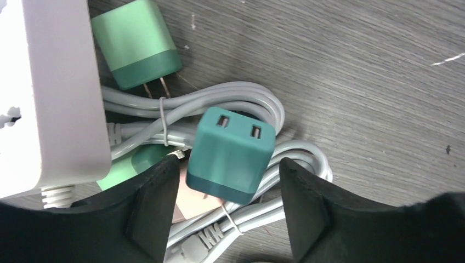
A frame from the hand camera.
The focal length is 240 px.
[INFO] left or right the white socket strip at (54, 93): left
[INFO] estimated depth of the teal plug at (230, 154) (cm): 12.5
